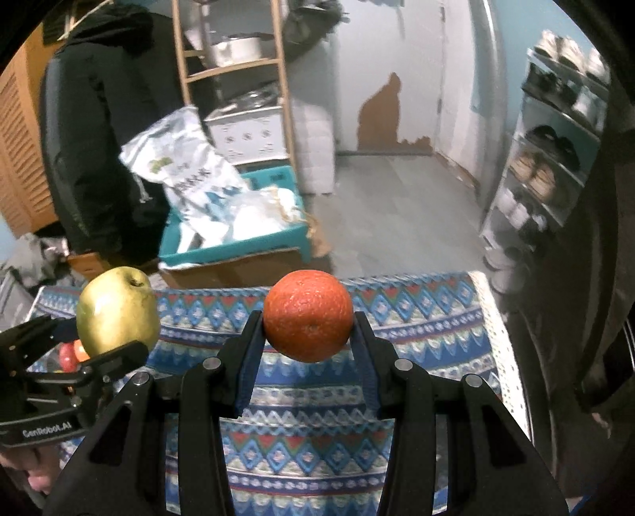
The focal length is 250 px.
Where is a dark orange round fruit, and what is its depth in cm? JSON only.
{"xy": [307, 314], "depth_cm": 10.0}
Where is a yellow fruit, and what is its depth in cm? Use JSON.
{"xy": [115, 310], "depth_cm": 11.5}
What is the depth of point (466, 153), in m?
1.231
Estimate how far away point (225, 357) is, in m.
0.084
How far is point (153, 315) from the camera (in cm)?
14.0
